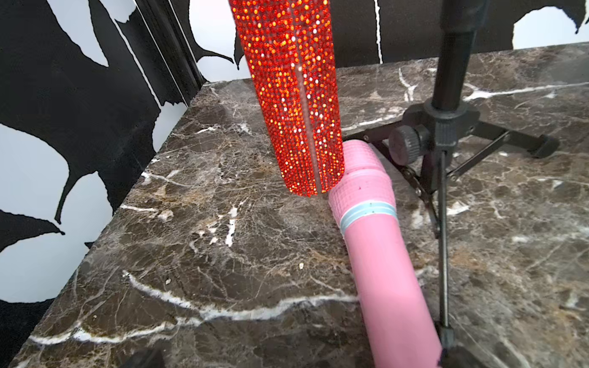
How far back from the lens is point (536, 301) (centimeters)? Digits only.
15.6

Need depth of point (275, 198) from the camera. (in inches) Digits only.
9.9

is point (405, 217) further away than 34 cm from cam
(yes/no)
no

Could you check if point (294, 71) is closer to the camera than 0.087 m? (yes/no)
no

